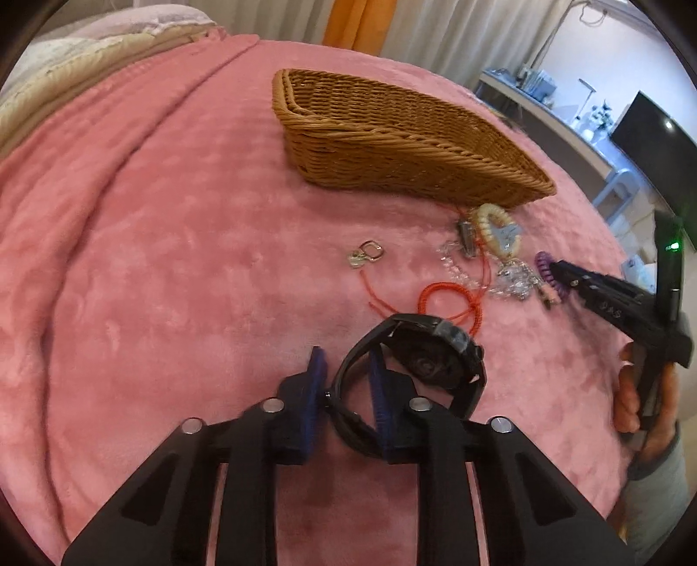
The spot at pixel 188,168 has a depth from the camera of 0.168 m.
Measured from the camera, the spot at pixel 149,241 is 0.125 m away.
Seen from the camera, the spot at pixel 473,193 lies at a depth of 0.214 m.
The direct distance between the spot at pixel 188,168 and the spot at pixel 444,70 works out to 2.236 m.
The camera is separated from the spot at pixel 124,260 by 0.114 m.
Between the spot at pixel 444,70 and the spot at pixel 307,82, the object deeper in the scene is the spot at pixel 444,70.
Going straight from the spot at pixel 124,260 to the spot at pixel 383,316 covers 0.153 m.
